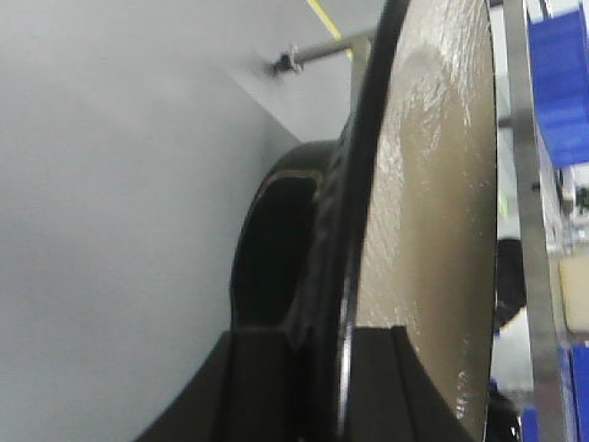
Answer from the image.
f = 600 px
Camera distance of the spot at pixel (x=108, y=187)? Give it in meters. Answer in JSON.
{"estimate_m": 1.43}

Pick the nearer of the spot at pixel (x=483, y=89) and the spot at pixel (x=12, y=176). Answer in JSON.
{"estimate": "spot at pixel (x=483, y=89)"}

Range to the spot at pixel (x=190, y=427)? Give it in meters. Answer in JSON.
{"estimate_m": 0.08}

